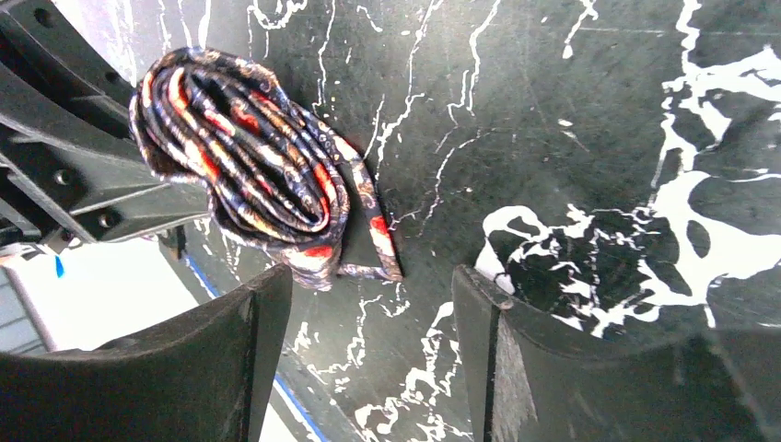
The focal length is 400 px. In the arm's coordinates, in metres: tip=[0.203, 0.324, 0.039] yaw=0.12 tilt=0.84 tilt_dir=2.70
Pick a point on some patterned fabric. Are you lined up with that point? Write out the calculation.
Patterned fabric: at (226, 137)
Spot straight below the gripper: (412, 247)
Offset right in the picture ≈ -0.061 m
Offset up in the picture ≈ 0.044 m
Picture right, in the arm's axes = (cos(yaw), sin(yaw)) = (cos(0.12), sin(0.12)) = (0.993, 0.120)
Picture up, in the arm's axes = (-sin(yaw), cos(yaw)) = (-0.120, 0.993)
Move = offset right · picture right + offset up · picture up = -0.061 · (0.993, 0.120) + 0.044 · (-0.120, 0.993) = (-0.066, 0.036) m
New position = tip + move = (0.203, 0.324) + (-0.066, 0.036) = (0.137, 0.360) m
Distance to move = √((-0.066)² + 0.036²) = 0.075 m
Lined up (within 0.02 m)? 0.075 ≥ 0.02, so no
